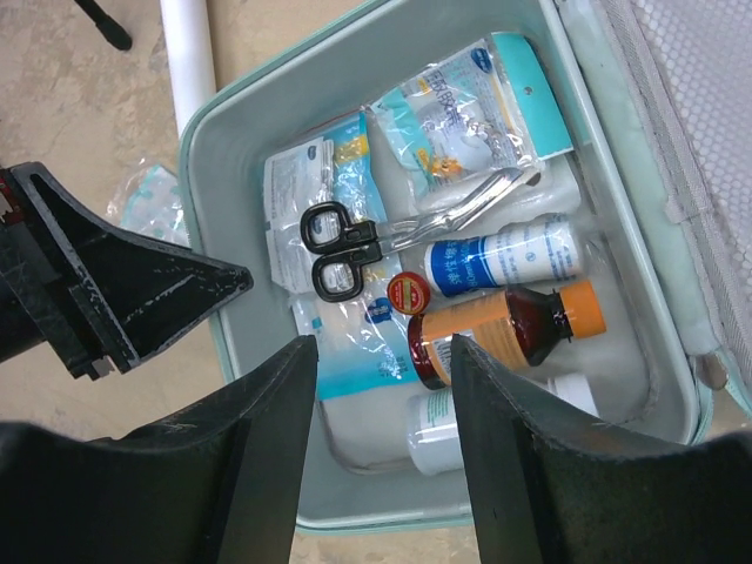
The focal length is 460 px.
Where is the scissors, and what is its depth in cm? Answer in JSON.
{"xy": [361, 243], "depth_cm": 27.9}
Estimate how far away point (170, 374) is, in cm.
39.1
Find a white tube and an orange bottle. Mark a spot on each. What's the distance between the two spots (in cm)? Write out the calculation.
White tube: pixel (200, 87), depth ≈ 34.9 cm
Orange bottle: pixel (518, 323), depth ≈ 23.2 cm
Offset across the image ≈ 26.9 cm
Depth offset = 34.9 - 23.2 = 11.7 cm
Total distance = √(offset across the image² + depth offset²) = √(26.9² + 11.7²) = 29.3 cm
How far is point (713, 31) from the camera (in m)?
0.188
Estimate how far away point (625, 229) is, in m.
0.190
